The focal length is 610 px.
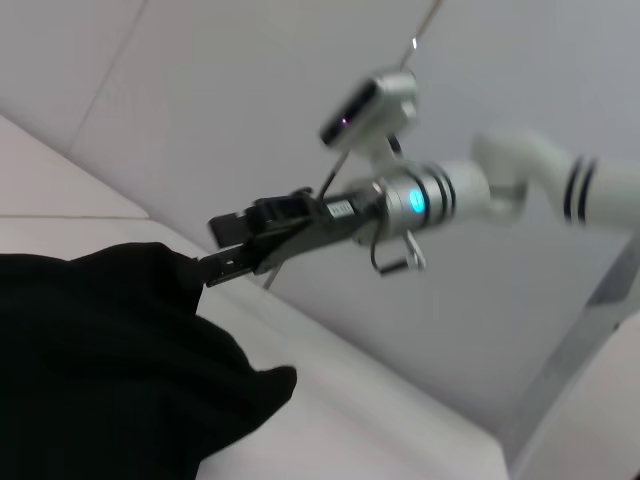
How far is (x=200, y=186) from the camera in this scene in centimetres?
88.1

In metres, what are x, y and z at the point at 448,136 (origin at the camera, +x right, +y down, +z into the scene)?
(0.177, -0.141, 0.799)

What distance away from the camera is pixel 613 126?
75.2 centimetres

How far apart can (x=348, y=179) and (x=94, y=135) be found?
388 mm

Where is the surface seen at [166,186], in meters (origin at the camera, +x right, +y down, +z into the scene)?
(-0.214, -0.084, 0.893)

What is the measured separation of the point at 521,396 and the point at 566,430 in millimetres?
1239

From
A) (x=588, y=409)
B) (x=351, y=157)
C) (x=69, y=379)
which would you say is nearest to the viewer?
(x=69, y=379)

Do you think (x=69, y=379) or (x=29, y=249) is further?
(x=29, y=249)

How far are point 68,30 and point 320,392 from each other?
2.162 ft

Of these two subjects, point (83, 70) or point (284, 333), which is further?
point (83, 70)

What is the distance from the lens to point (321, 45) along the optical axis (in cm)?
82.7

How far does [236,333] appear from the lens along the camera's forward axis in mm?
647

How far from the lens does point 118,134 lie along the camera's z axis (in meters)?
0.903

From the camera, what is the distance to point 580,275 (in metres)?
0.774

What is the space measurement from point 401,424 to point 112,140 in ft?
1.900

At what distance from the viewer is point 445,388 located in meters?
0.821

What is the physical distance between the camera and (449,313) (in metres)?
0.814

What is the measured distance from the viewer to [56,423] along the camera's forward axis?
0.339 meters

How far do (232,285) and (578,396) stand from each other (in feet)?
4.886

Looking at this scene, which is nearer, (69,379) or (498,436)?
(69,379)

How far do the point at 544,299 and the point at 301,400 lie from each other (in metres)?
0.379

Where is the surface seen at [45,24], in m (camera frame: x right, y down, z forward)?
(-0.397, -0.326, 0.914)

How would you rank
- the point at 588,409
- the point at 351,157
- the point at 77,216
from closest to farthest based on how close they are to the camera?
the point at 77,216 < the point at 351,157 < the point at 588,409
